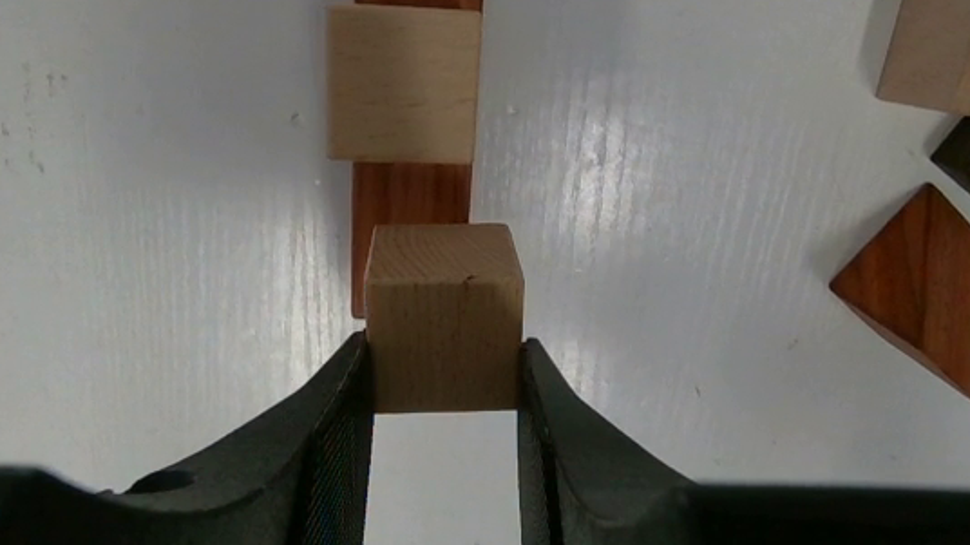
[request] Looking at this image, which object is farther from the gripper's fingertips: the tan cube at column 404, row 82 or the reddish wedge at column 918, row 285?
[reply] The reddish wedge
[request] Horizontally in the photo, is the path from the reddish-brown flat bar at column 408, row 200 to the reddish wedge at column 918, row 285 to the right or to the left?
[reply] Right
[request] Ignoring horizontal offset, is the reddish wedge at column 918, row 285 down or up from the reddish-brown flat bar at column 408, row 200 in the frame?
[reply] Down
